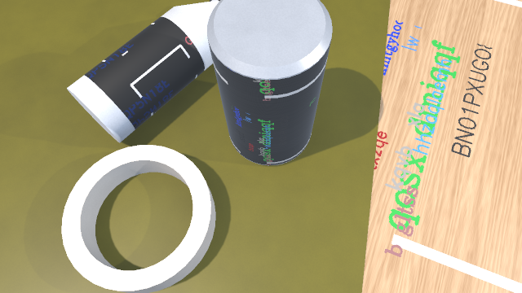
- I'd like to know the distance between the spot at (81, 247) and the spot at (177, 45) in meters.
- About 0.155 meters
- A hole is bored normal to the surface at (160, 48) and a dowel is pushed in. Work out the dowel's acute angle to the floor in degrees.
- About 69°
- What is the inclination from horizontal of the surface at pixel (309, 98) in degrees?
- About 90°
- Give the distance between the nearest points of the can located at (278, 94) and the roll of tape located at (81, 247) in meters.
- About 0.034 meters
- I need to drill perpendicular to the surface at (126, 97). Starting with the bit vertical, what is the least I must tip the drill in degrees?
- About 45°
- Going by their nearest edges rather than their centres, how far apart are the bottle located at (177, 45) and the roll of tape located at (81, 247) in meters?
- About 0.009 meters
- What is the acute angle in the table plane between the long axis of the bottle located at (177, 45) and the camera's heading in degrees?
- About 46°
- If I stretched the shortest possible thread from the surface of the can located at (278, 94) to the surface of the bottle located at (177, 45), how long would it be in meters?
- About 0.036 meters
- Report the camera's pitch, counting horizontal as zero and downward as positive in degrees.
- About 65°
